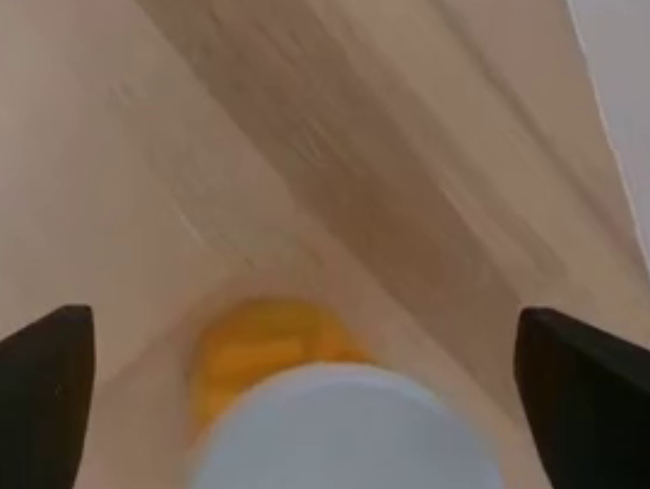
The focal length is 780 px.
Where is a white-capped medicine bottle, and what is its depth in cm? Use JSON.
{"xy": [343, 485], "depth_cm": 10.2}
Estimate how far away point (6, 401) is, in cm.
7.5
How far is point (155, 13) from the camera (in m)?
0.159
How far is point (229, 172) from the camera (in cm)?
16.3
